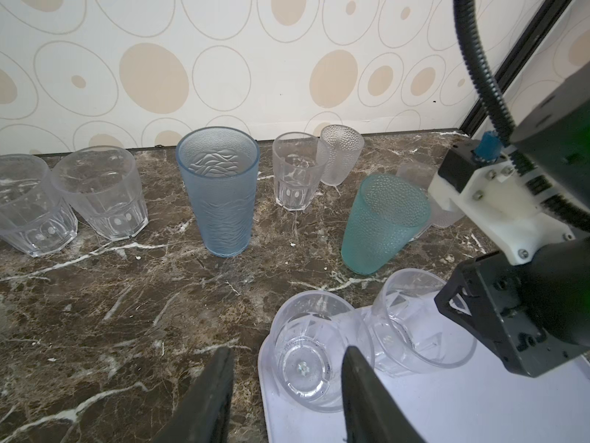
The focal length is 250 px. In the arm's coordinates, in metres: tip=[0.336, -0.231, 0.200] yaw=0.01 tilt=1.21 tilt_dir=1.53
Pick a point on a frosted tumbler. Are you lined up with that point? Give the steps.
Frosted tumbler: at (29, 216)
Spot straight below the gripper: (257, 424)
Offset right in the image ≈ -0.265 m
Offset up in the image ≈ 0.167 m
Image right, in the arm's axes = (cos(yaw), sin(yaw)) = (cos(0.01), sin(0.01)) = (1.000, 0.010)
Image up, in the arm's axes = (-sin(yaw), cos(yaw)) = (-0.010, 1.000)
Move = offset right * image right + offset up * image up = -0.265 * (1.000, 0.010) + 0.167 * (-0.010, 1.000) = (-0.267, 0.164) m
New position = tip + move = (0.336, -0.231) + (-0.267, 0.164) = (0.069, -0.067) m
Length of the move = sqrt((-0.267)^2 + 0.164^2) = 0.313 m
Lined up (within 0.02 m)? 0.313 >= 0.02, so no
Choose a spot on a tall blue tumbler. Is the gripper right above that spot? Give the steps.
Tall blue tumbler: at (216, 153)
Spot straight below the gripper: (257, 424)
Offset right in the image ≈ -0.069 m
Offset up in the image ≈ 0.225 m
Image right, in the arm's axes = (cos(yaw), sin(yaw)) = (cos(0.01), sin(0.01)) = (1.000, 0.010)
Image up, in the arm's axes = (-sin(yaw), cos(yaw)) = (-0.010, 1.000)
Move = offset right * image right + offset up * image up = -0.069 * (1.000, 0.010) + 0.225 * (-0.010, 1.000) = (-0.071, 0.224) m
New position = tip + move = (0.336, -0.231) + (-0.071, 0.224) = (0.265, -0.007) m
Length of the move = sqrt((-0.071)^2 + 0.224^2) = 0.235 m
Lined up (within 0.02 m)? 0.235 >= 0.02, so no
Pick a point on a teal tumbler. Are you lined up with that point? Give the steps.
Teal tumbler: at (390, 211)
Spot straight below the gripper: (257, 424)
Offset right in the image ≈ 0.128 m
Offset up in the image ≈ 0.163 m
Image right, in the arm's axes = (cos(yaw), sin(yaw)) = (cos(0.01), sin(0.01)) = (1.000, 0.010)
Image up, in the arm's axes = (-sin(yaw), cos(yaw)) = (-0.010, 1.000)
Move = offset right * image right + offset up * image up = 0.128 * (1.000, 0.010) + 0.163 * (-0.010, 1.000) = (0.126, 0.164) m
New position = tip + move = (0.336, -0.231) + (0.126, 0.164) = (0.462, -0.067) m
Length of the move = sqrt(0.126^2 + 0.164^2) = 0.207 m
Lined up (within 0.02 m)? 0.207 >= 0.02, so no
